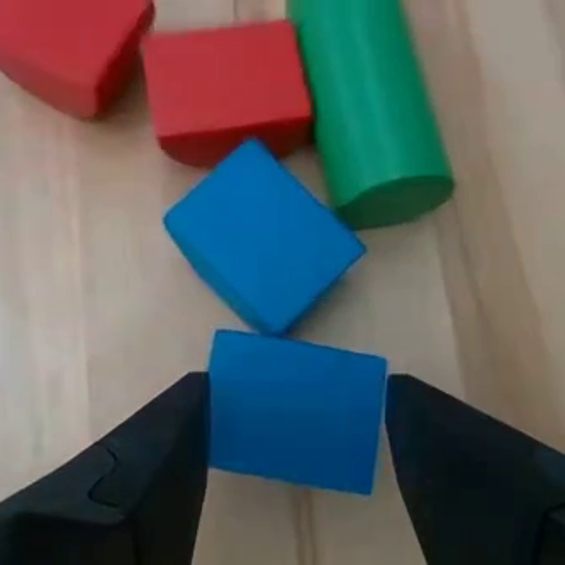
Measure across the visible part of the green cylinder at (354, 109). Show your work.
Physical size ≈ 2.6 cm
Edge pixels: (313, 119), (426, 93)
Size in the image = √((426 - 313)² + (119 - 93)²) = 116 px
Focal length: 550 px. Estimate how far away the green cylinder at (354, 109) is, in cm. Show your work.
Depth = focal length · physical size / size in the image = 550 · 2.6 / 116 = 12.3 cm
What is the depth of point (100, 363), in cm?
13.5
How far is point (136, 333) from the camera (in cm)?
13.7
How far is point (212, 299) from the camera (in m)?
0.139
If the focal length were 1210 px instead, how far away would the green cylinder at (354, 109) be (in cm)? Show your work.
Depth = focal length · physical size / size in the image = 1210 · 2.6 / 116 = 27.1 cm
